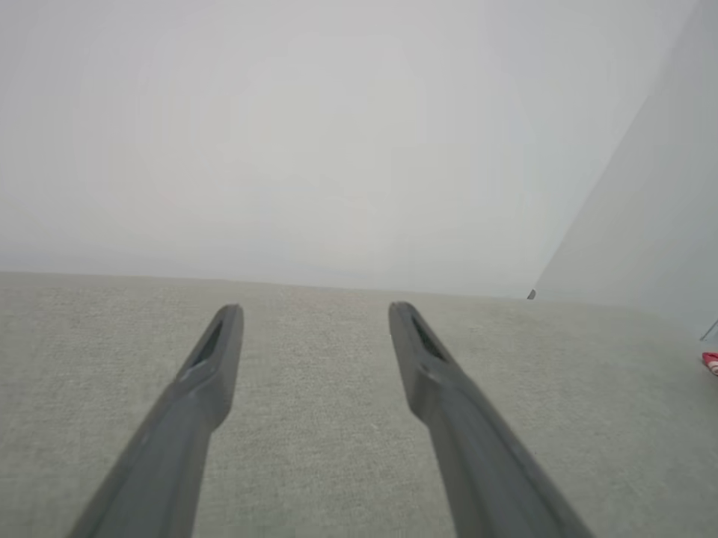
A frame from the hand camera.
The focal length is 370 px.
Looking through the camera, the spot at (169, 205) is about 0.405 m away.
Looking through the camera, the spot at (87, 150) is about 0.345 m away.
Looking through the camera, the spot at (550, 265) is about 0.698 m away.
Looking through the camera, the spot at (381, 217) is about 0.520 m away.
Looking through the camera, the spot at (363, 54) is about 0.391 m away.
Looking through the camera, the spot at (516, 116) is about 0.511 m away.
